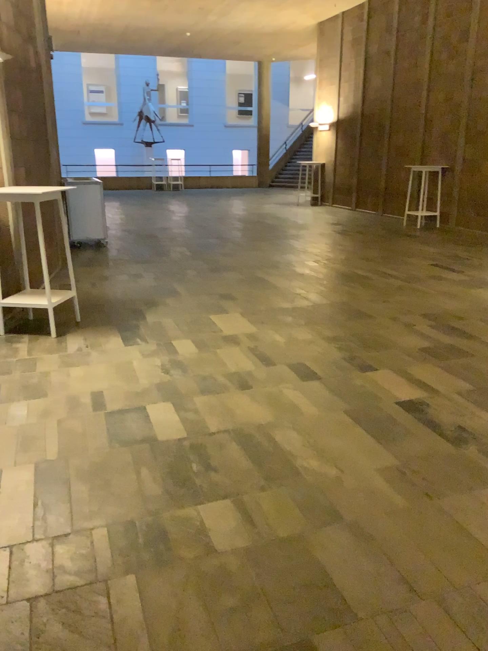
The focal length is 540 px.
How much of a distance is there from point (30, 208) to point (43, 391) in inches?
74.9

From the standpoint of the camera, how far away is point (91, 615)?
1.80 meters

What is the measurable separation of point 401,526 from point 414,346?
7.38 feet

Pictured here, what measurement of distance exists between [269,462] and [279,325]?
211 centimetres

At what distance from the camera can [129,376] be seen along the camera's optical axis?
12.1 feet

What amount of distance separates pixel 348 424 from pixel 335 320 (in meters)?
1.86

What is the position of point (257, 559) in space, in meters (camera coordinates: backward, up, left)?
(-2.06, -0.92, -0.05)

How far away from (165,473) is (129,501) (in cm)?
25

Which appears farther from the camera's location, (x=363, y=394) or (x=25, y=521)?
(x=363, y=394)

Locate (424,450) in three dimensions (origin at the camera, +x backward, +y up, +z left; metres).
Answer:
(-2.80, -0.68, -0.94)

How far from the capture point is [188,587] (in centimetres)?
193

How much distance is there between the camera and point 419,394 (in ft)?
11.3

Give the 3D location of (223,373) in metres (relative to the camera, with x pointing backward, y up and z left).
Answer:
(-3.73, -0.38, 0.13)

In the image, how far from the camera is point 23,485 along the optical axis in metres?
2.48

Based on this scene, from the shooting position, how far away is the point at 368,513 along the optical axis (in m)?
2.31

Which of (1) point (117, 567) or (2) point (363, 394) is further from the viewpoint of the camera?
(2) point (363, 394)

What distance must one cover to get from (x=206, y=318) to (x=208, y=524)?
9.04ft

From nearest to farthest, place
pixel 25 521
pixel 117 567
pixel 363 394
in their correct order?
pixel 117 567, pixel 25 521, pixel 363 394

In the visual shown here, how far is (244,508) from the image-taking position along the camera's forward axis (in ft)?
7.68

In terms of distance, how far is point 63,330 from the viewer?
4555mm

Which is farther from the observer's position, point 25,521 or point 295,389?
point 295,389

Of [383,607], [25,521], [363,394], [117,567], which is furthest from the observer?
[363,394]

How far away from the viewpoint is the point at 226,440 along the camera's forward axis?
2.89 metres
